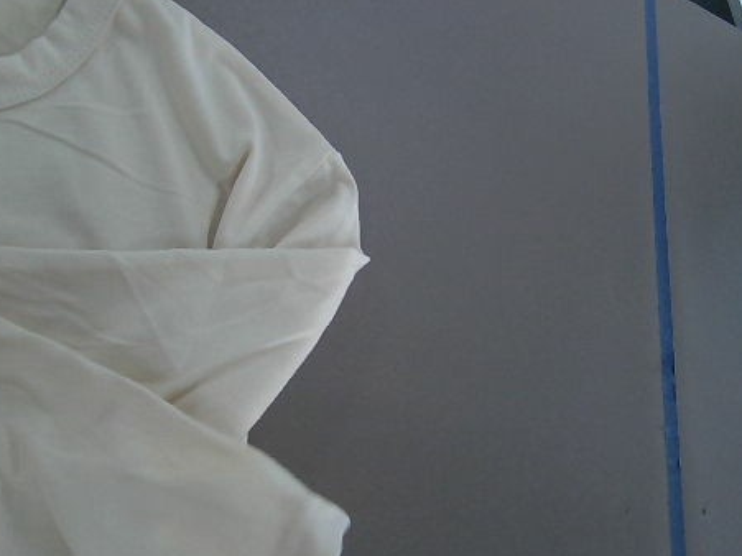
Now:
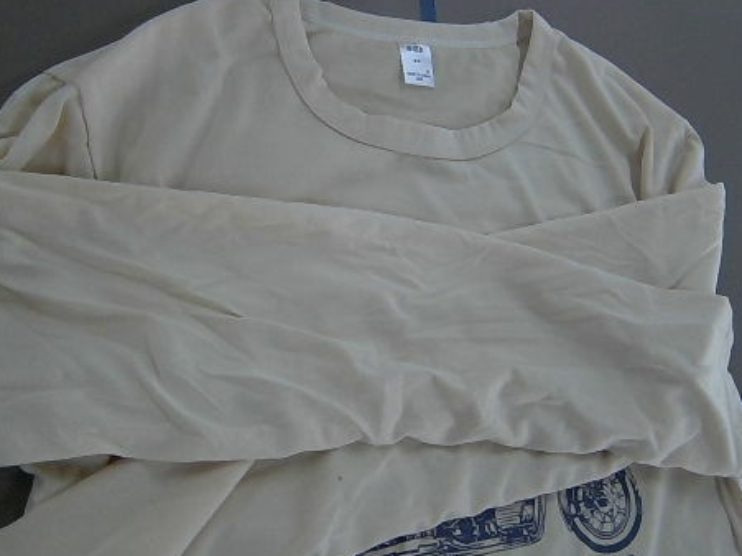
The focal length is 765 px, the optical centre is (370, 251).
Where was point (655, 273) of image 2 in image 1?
[165, 367]
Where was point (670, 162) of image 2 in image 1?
[284, 204]
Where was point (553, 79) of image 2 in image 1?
[112, 44]
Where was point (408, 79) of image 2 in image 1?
out of view
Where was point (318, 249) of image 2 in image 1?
out of view
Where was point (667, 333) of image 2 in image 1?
[119, 471]
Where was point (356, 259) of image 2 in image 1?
out of view
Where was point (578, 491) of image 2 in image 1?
out of view
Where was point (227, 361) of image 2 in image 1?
out of view
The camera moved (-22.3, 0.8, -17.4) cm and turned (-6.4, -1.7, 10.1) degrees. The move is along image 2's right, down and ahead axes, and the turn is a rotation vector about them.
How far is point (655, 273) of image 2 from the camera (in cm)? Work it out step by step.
In image 1: (165, 367)
Lens distortion: small
Without the rotation = (165, 367) rotated by (6.4, 1.7, -10.1) degrees = (207, 312)
Parallax in x = 207 - 655 = -448 px
Pixels from centre = 207 - 370 = -163 px
Depth = (focal length * move right - pixels from centre * move ahead) / parallax = (765 * (-22.3) - (-163) * (-17.4)) / (-448) = (-17059.5 - 2836.2) / (-448) = -19895.7 / (-448) = 44.4 cm
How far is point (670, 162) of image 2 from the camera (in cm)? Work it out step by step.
In image 1: (284, 204)
Lens distortion: small
Without the rotation = (284, 204) rotated by (6.4, 1.7, -10.1) degrees = (291, 132)
Parallax in x = 291 - 670 = -379 px
Pixels from centre = 291 - 370 = -79 px
Depth = (focal length * move right - pixels from centre * move ahead) / parallax = (765 * (-22.3) - (-79) * (-17.4)) / (-379) = (-17059.5 - 1374.6) / (-379) = -18434.1 / (-379) = 48.6 cm
